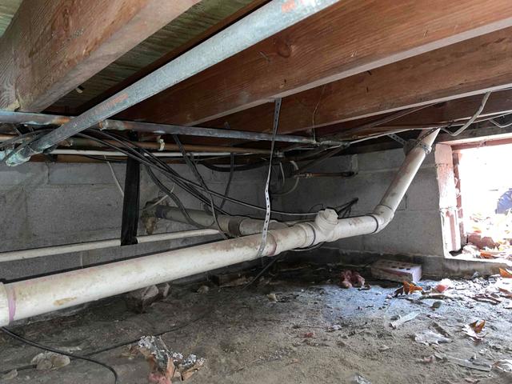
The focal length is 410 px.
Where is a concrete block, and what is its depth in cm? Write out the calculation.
Position in the image: (73, 210)
Edge pixels: (27, 211), (122, 207)
Span in pixels = sqrt((122 - 27)^2 + (211 - 207)^2) = 95 px
Actual span ≈ 39.0 cm
Depth = focal length * actual span / span in pixels = 410 * 39.0 / 95 = 168.3 cm
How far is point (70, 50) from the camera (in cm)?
69.1
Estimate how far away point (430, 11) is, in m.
0.707
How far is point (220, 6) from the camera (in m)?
0.746
